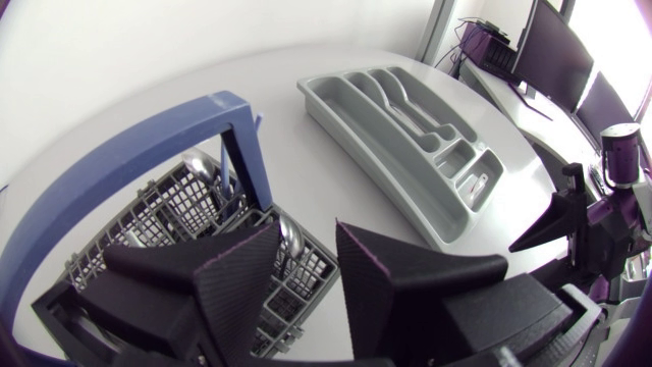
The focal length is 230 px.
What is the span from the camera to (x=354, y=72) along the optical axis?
0.429 meters

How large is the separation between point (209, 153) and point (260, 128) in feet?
0.312

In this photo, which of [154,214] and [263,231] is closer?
[263,231]

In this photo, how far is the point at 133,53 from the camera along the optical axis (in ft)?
1.169

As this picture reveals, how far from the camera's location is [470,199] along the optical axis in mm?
326

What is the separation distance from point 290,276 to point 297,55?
1.944 feet

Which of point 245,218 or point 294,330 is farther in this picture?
point 245,218

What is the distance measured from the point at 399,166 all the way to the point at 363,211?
0.356ft

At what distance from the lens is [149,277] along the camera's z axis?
38 millimetres

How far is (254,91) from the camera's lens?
0.448 m

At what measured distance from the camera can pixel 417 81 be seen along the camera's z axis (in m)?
0.469

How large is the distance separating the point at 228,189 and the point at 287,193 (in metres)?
0.148

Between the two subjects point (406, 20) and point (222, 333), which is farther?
point (406, 20)

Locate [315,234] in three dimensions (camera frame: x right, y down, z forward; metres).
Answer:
(-0.001, 0.083, 0.269)

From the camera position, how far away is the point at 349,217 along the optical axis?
0.290 m

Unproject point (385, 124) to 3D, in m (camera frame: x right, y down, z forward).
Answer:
(0.111, -0.066, 0.356)

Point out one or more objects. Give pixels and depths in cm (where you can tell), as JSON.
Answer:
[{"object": "spoon", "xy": [290, 242], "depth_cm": 13.6}, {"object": "blue handle", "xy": [133, 153]}, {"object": "organizer", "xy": [409, 112], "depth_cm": 44.6}, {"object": "basket", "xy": [153, 234]}]

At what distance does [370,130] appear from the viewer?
1.272 feet
